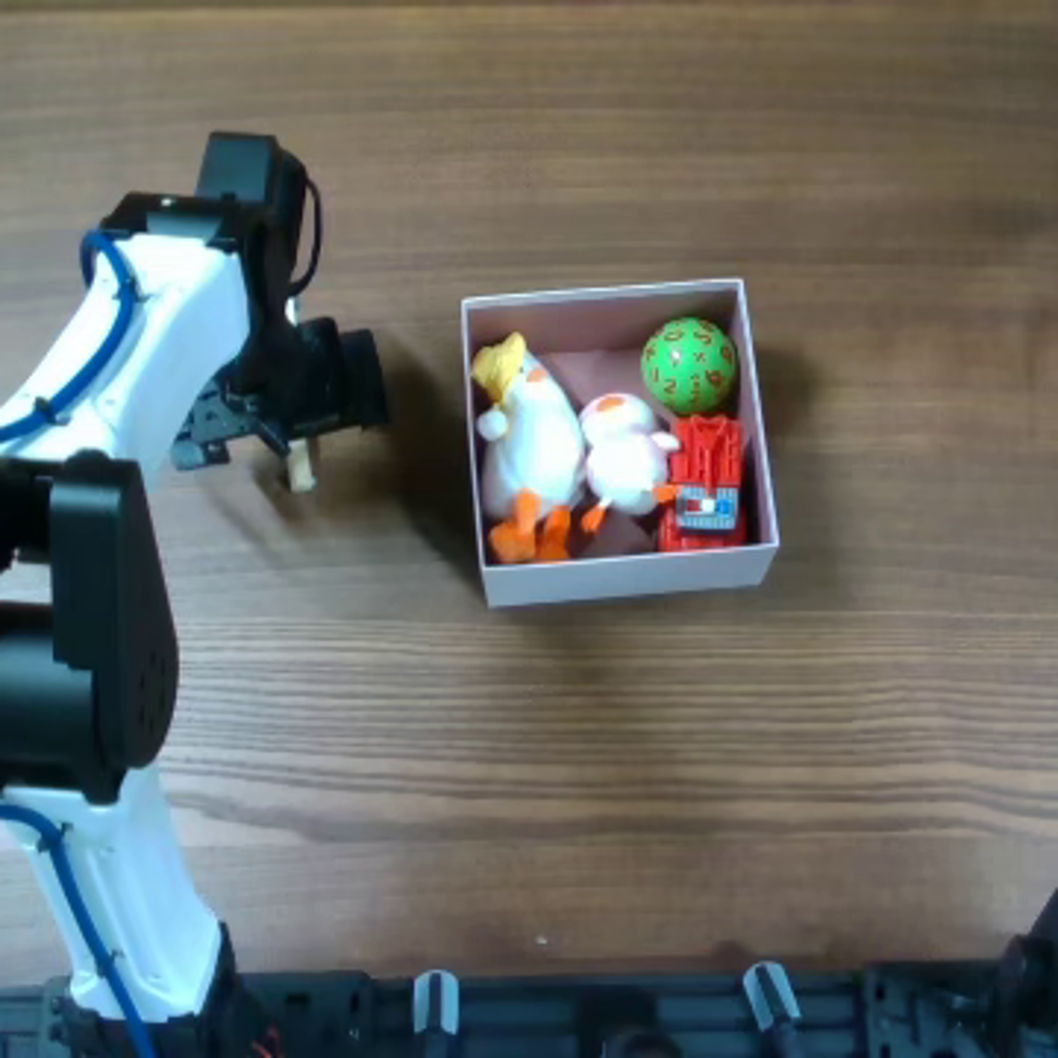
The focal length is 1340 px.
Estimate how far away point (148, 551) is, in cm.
50.9
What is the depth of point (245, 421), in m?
0.822
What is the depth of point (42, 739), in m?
0.505
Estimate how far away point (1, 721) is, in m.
0.502
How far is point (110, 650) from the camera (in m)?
0.493
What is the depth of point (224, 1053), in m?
0.709
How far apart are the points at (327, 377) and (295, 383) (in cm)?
3.4
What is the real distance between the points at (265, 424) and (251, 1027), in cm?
34.8
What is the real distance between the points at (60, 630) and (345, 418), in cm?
35.7
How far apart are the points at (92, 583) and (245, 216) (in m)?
0.242
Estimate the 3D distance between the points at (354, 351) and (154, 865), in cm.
37.3
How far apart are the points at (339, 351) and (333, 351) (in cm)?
0.4
